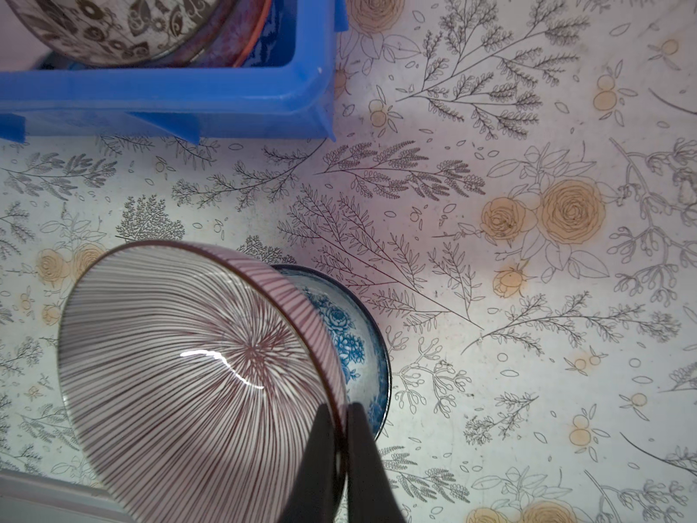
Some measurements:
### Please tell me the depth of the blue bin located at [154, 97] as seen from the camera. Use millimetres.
About 117 millimetres.

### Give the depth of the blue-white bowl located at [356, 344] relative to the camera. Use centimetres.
About 19.9 centimetres.

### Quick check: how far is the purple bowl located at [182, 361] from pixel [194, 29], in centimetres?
About 13.6 centimetres.

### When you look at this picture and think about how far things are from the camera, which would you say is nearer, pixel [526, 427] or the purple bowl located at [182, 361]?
The purple bowl located at [182, 361].

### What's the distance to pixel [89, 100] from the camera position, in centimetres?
About 12.1 centimetres.

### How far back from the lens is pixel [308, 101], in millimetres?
About 116 millimetres.

